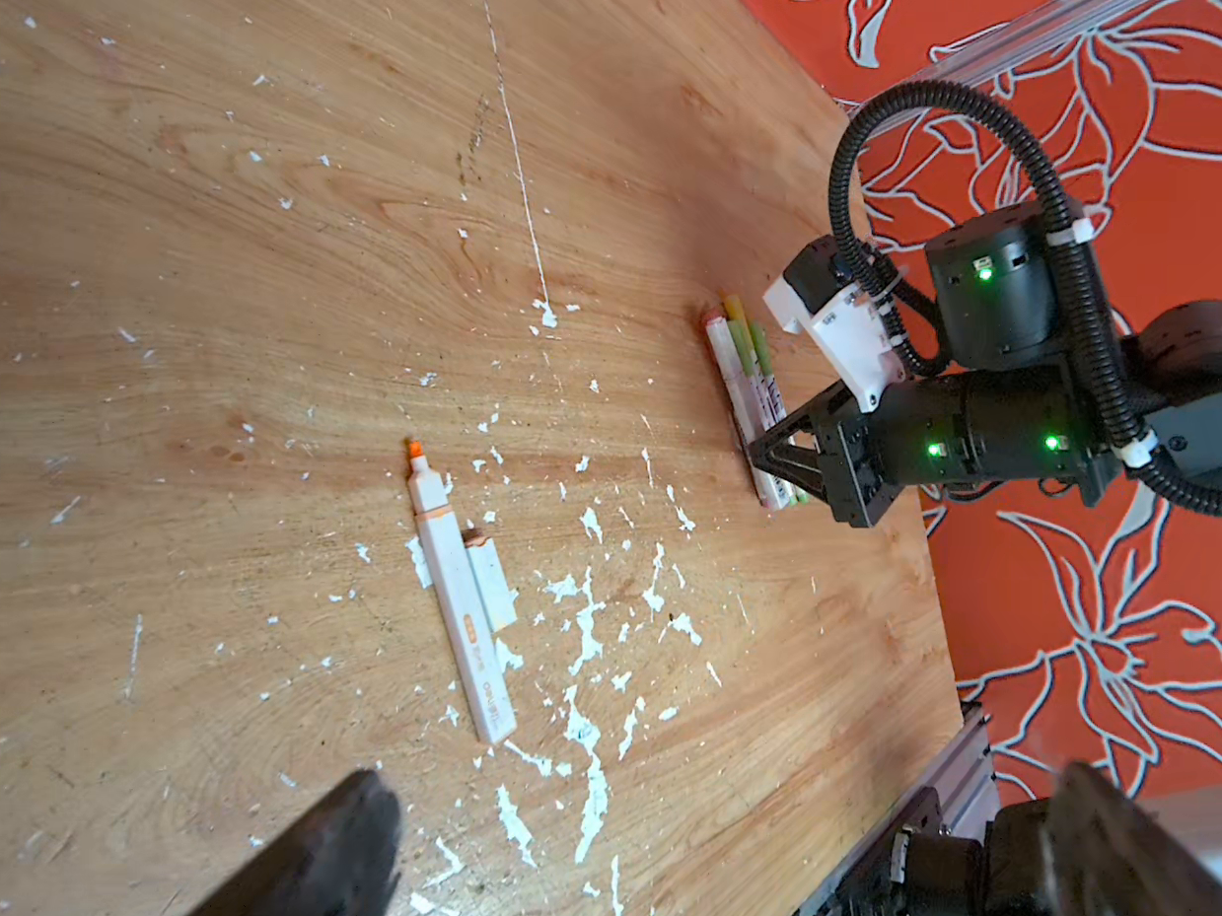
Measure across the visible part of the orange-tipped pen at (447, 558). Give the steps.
True size ≈ 12.3 cm
Endpoints: (411, 438), (503, 740)
Apparent size = √((503 − 411)² + (740 − 438)²) = 316 px
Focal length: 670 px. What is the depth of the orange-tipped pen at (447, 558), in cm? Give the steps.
Distance = focal length × true size / apparent size = 670 × 12.3 / 316 = 26.1 cm
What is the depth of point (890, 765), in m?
0.57
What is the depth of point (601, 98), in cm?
43.8
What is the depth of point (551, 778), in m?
0.30
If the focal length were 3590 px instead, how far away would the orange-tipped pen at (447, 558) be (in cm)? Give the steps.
Distance = focal length × true size / apparent size = 3590 × 12.3 / 316 = 139.7 cm
